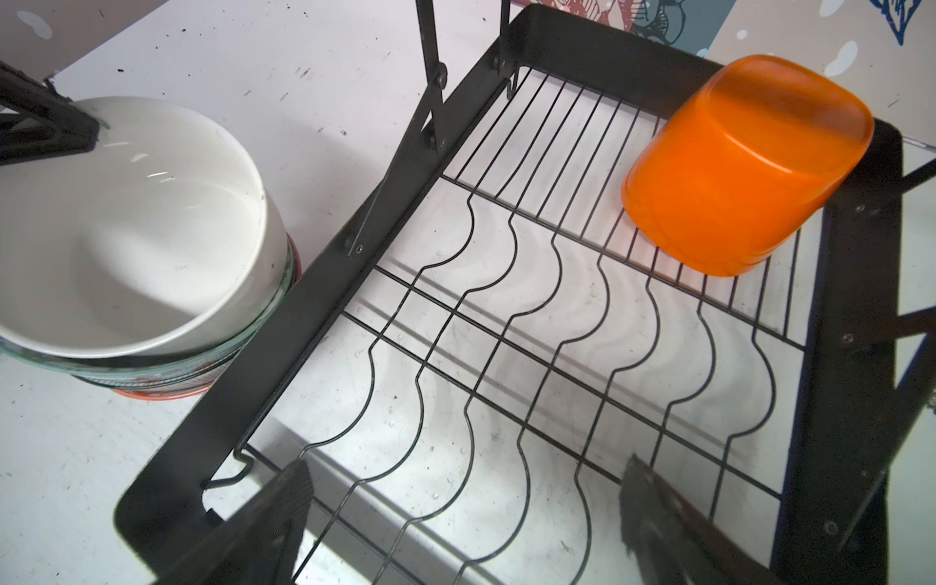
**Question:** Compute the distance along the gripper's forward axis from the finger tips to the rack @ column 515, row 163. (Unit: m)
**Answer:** 0.235

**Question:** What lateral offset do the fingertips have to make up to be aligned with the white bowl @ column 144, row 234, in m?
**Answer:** 0.174 left

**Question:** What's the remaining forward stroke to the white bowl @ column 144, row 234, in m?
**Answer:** 0.113

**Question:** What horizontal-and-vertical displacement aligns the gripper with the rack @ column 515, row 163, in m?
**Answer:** 0.046 right, then 0.049 up

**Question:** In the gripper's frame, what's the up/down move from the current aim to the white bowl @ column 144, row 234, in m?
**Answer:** 0.031 up

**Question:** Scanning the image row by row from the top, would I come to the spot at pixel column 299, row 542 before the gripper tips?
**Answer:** no

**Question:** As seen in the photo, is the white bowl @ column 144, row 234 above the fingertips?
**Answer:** yes

